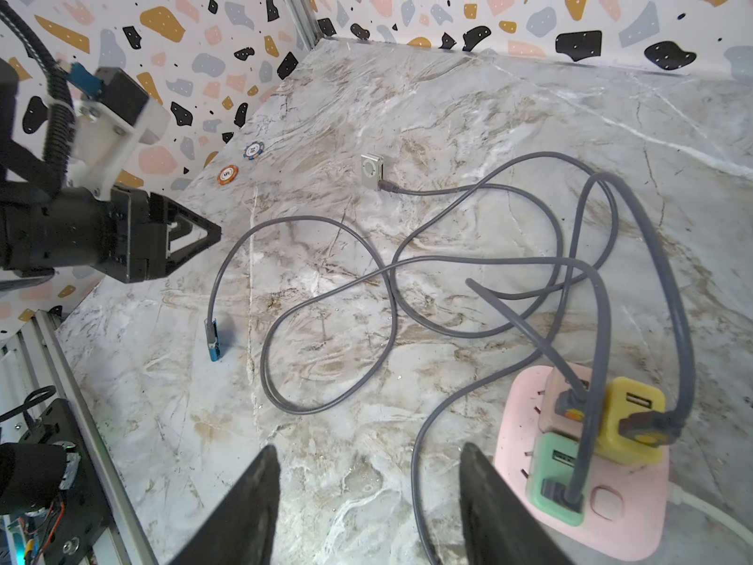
What's the offset between my fingertips and the green charger at (x=553, y=462), per axis of my own frame?
Right 104mm, down 79mm and forward 57mm

If the gripper moves 70mm in the direction it points, is it still short of the pink power strip, or not? Reply YES or NO.
NO

The pink power strip right of the gripper? Reply YES or NO.
YES

how far sideways is the yellow charger at (x=631, y=397) from the tool tip
Right 153mm

How far in front of the end effector tip, along its axis, is the yellow charger at (x=631, y=397)?
76mm

